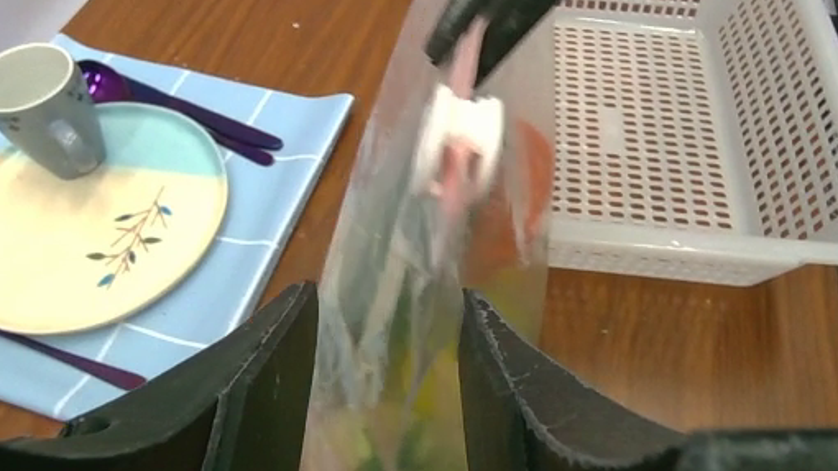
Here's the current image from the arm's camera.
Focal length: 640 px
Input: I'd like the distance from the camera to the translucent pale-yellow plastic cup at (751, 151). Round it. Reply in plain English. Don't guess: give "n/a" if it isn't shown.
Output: n/a
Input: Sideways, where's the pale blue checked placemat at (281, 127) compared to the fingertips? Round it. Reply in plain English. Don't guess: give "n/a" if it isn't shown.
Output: The TCP must translate sideways to align with the pale blue checked placemat at (281, 127), by 0.11 m to the left.
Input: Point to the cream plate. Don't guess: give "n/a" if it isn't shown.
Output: (84, 232)
